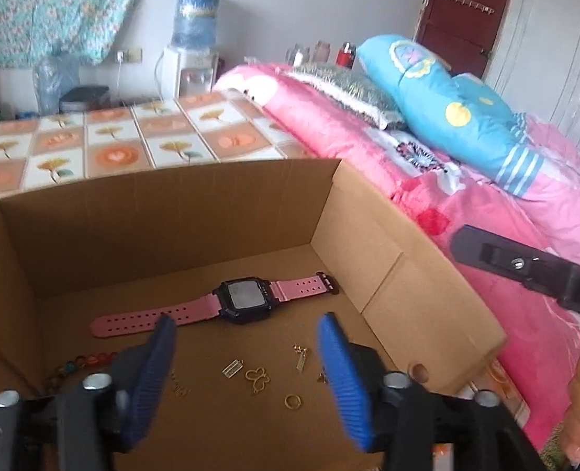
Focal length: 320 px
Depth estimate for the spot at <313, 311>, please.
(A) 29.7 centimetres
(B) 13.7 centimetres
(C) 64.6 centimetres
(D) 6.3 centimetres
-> A
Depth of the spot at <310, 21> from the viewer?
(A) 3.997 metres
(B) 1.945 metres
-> B
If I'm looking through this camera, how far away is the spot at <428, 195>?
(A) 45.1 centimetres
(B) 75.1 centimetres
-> A
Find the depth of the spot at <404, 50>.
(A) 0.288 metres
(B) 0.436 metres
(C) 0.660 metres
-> C
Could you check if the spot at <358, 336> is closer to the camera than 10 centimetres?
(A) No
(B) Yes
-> A
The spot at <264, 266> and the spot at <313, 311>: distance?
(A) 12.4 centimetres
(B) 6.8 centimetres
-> B
